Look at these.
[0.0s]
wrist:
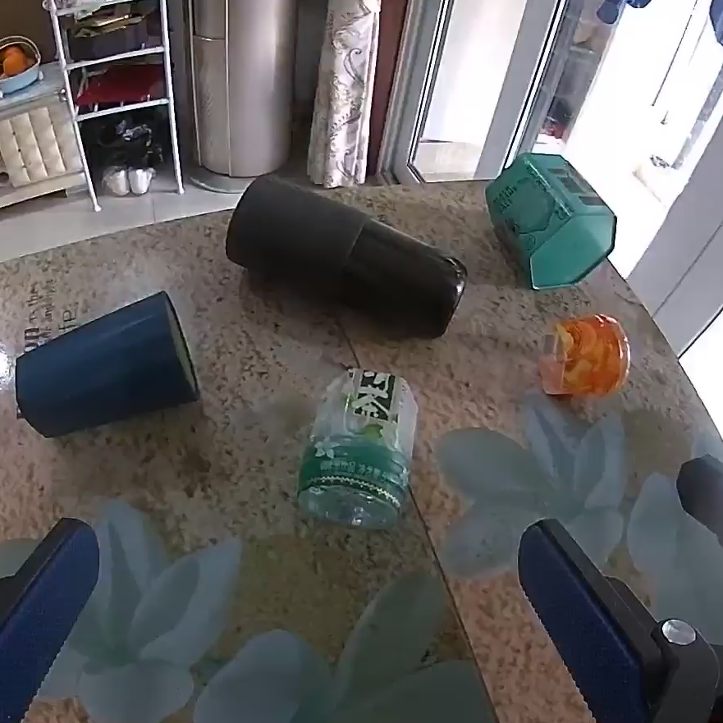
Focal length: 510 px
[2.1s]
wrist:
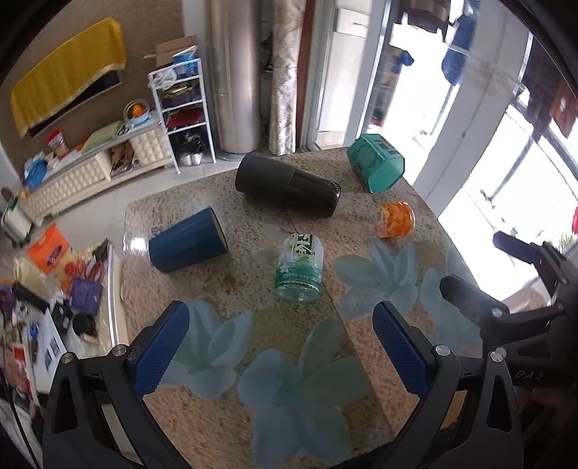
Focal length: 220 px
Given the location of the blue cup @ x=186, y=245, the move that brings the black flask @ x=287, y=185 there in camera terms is 0.15 metres left, 0.10 metres down and 0.06 metres back.
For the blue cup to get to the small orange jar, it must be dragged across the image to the right.
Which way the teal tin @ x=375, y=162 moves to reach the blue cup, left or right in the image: left.
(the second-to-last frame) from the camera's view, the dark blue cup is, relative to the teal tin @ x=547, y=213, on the left.
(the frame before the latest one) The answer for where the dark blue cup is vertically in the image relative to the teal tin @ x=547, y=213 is down.
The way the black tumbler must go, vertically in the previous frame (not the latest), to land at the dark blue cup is down.
